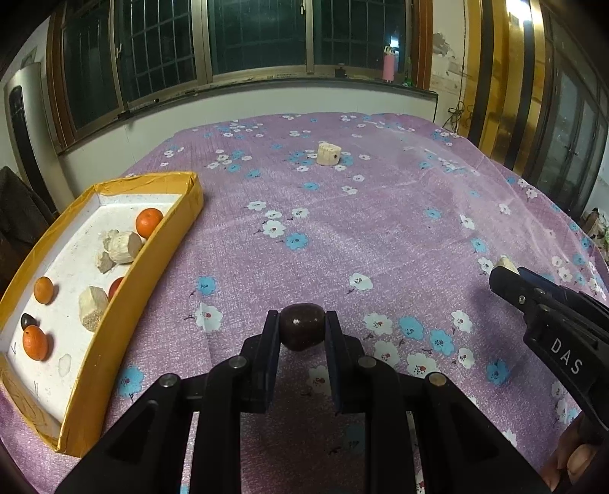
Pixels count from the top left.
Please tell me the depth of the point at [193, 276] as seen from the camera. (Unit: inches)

I'd estimate 7.1in.

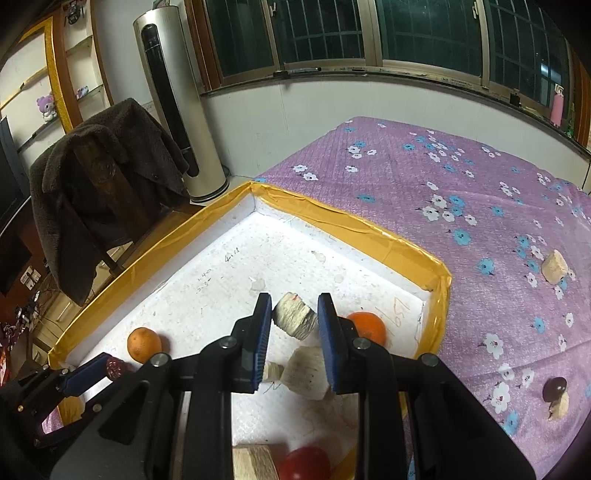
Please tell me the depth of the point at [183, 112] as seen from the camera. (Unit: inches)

I'd estimate 49.1in.

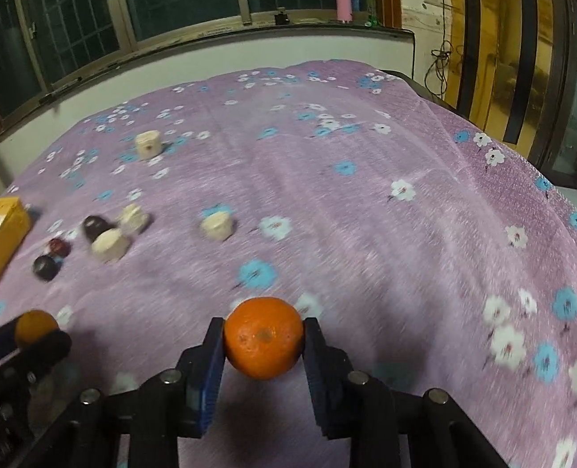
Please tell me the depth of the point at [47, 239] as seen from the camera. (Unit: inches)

I'd estimate 8.2in.

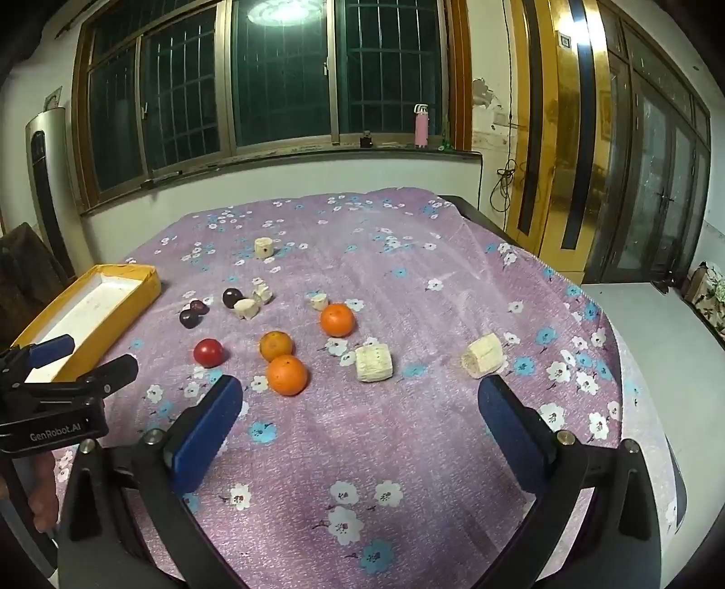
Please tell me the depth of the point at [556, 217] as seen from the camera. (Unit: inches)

I'd estimate 41.1in.

